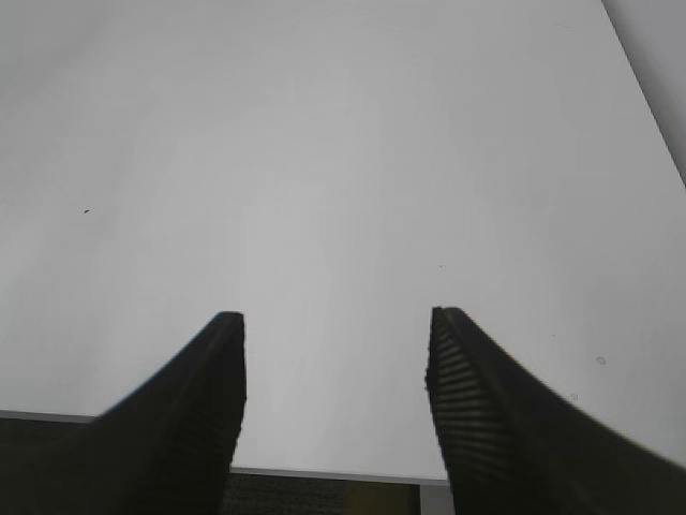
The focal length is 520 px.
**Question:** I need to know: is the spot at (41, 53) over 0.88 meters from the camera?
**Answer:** no

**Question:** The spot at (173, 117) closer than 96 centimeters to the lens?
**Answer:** yes

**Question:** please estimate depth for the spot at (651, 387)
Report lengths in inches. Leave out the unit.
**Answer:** 14.4

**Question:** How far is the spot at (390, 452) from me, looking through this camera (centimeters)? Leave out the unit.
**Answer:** 33.3

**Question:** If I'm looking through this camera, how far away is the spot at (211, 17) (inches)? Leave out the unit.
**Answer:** 23.8

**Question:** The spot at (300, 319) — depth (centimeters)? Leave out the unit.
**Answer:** 38.5

